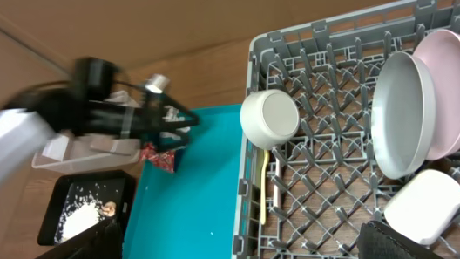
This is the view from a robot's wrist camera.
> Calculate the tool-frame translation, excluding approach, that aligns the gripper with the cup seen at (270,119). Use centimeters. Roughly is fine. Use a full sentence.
To center the cup seen at (270,119) on the tool axis, the gripper moves 5 centimeters right and 12 centimeters down.
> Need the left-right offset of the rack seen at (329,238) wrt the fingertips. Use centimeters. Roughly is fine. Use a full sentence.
The lateral offset of the rack seen at (329,238) from the gripper fingertips is 15 centimeters right.
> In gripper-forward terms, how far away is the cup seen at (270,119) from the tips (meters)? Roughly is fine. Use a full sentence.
To be level with the cup seen at (270,119), the gripper must still advance 0.40 meters.
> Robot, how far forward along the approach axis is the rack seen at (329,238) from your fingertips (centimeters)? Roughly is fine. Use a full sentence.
The remaining forward travel before the fingers are even with the rack seen at (329,238) is 29 centimeters.
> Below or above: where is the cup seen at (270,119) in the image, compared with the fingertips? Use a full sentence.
In the image, the cup seen at (270,119) is above the fingertips.
